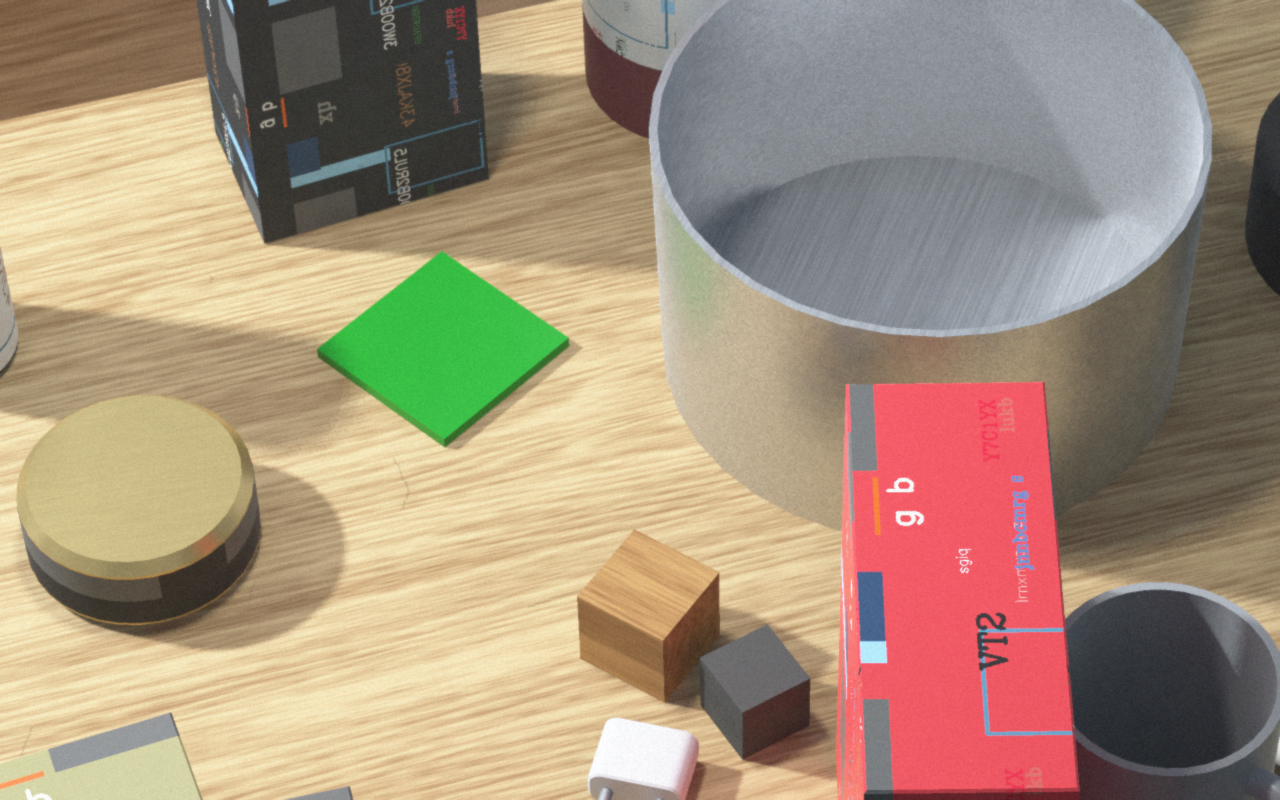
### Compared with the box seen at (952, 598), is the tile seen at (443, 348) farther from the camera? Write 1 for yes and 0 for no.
1

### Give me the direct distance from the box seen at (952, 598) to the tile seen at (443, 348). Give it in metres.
Roughly 0.38 m.

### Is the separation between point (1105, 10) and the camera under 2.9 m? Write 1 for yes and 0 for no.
1

